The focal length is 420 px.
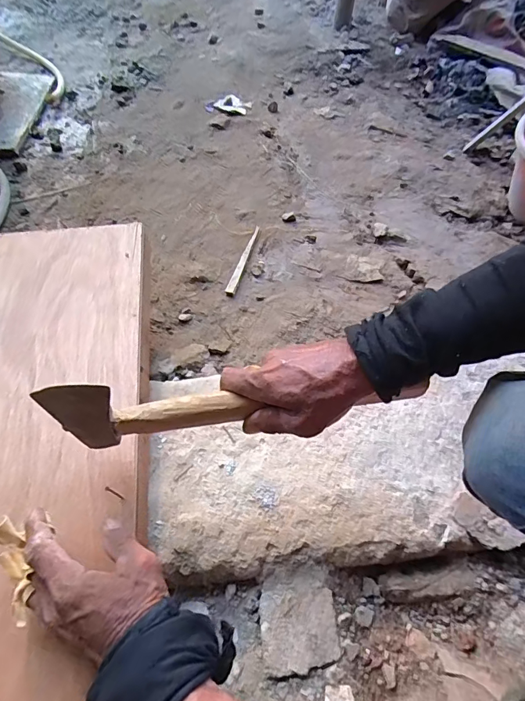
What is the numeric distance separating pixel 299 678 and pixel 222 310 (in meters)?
0.52

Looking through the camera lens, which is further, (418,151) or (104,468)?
(418,151)

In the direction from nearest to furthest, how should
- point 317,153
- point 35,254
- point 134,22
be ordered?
point 35,254
point 317,153
point 134,22

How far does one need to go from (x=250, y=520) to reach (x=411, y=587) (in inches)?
7.42

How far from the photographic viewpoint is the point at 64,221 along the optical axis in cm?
89.0

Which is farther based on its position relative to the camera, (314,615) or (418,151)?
(418,151)

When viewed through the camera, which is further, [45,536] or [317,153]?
[317,153]

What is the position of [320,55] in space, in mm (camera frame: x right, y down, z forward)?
(199, -1005, 1448)

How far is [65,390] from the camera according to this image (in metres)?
0.33

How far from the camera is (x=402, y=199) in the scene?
993mm

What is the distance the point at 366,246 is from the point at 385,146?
1.436 feet

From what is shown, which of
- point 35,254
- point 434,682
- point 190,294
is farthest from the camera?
point 190,294

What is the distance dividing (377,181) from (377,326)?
812 mm

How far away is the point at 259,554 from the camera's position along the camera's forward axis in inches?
17.85

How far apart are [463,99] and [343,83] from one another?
1.310ft

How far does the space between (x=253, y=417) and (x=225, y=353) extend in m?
0.30

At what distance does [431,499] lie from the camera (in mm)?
494

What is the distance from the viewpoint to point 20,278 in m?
0.60

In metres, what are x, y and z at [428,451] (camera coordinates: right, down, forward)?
(0.207, 0.126, 0.529)

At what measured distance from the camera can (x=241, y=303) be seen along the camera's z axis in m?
0.76

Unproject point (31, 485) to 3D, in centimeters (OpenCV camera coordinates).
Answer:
(-23.9, 13.9, 43.8)

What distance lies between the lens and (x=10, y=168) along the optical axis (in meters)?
1.02

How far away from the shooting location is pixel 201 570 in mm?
449
